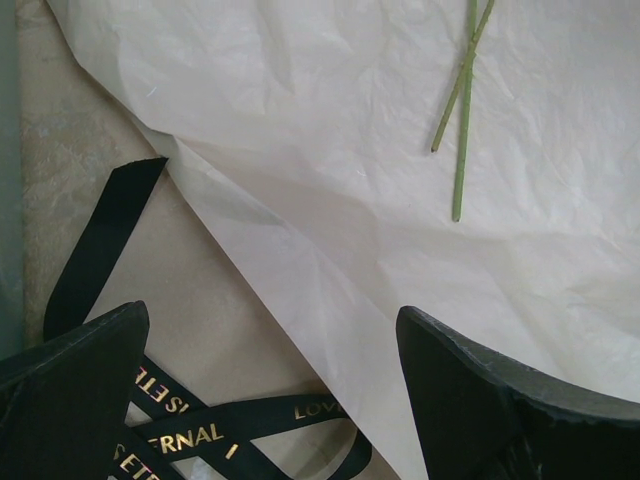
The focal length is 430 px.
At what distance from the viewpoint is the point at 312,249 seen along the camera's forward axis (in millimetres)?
254

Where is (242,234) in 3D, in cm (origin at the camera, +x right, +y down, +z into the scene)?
(-4.5, -0.3, 24.8)

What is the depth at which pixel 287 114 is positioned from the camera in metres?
0.299

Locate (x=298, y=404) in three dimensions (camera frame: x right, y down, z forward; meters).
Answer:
(-0.014, 0.105, 0.274)

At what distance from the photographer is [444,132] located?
0.337m

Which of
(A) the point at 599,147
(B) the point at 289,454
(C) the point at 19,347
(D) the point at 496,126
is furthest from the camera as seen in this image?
(A) the point at 599,147

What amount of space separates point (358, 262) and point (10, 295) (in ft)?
0.640

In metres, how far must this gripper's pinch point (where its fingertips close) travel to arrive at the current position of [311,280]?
0.102

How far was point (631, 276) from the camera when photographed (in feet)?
1.192

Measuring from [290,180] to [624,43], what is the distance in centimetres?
34.3

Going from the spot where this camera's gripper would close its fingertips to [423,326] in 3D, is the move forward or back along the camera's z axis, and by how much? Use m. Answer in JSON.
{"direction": "back", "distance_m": 0.025}

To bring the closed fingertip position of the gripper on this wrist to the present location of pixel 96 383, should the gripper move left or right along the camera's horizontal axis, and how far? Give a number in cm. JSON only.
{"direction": "left", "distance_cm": 3.9}

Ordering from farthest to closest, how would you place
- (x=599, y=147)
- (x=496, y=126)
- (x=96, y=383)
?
(x=599, y=147), (x=496, y=126), (x=96, y=383)

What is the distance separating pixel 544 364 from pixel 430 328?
8.47 inches

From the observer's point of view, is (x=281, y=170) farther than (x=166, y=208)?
Yes

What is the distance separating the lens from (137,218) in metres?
0.261

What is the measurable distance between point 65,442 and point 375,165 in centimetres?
26.4

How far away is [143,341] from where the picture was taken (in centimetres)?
14.0

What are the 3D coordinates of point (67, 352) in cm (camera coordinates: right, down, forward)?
(-5.6, 2.5, 9.1)

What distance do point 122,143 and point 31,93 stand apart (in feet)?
0.202

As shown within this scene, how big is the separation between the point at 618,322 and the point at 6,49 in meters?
0.428

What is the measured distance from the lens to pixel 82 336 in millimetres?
102

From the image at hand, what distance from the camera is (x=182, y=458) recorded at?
0.248 metres

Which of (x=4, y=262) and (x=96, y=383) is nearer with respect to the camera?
(x=96, y=383)

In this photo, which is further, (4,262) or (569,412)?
(4,262)

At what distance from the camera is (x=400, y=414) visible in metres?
0.243

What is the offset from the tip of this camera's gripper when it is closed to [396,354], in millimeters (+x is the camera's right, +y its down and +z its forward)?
(62, 43, 114)
